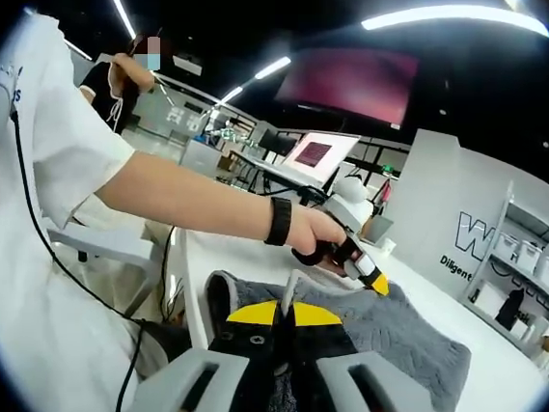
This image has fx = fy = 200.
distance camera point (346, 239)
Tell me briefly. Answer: Close to 27.4 centimetres.
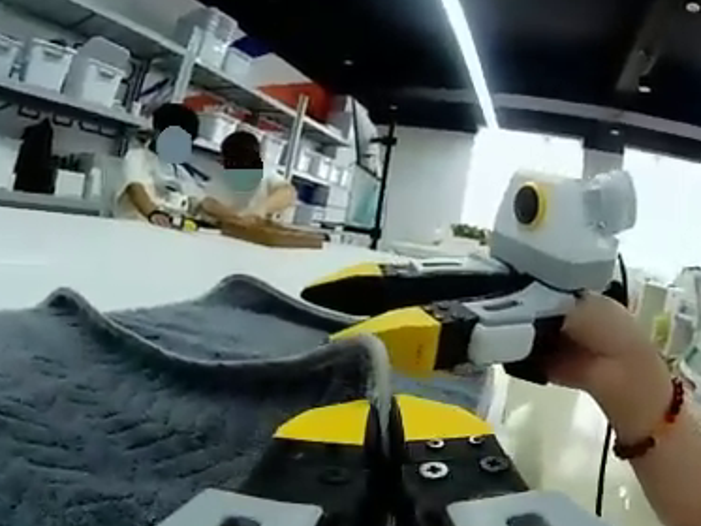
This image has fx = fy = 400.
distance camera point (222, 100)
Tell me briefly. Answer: Close to 337.4 centimetres.
